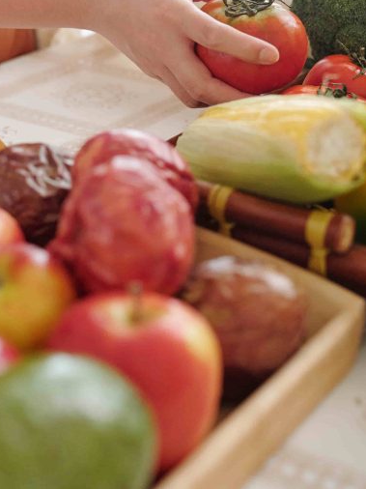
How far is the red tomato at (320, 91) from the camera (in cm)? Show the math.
Opposite edges: (282, 94), (358, 96)
Physical size ≈ 7.7 cm
Size in the image = √((358 − 282)² + (96 − 94)²) = 76 px
Focal length ≈ 850 px
Distance from the camera = focal length × physical size ÷ size in the image = 850 × 7.7 ÷ 76 = 86.1 cm
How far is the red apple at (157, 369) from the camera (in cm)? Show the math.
Opposite edges: (71, 305), (199, 444)
Physical size ≈ 9.7 cm
Size in the image = √((199 − 71)² + (444 − 305)²) = 189 px
Distance from the camera = focal length × physical size ÷ size in the image = 850 × 9.7 ÷ 189 = 43.6 cm
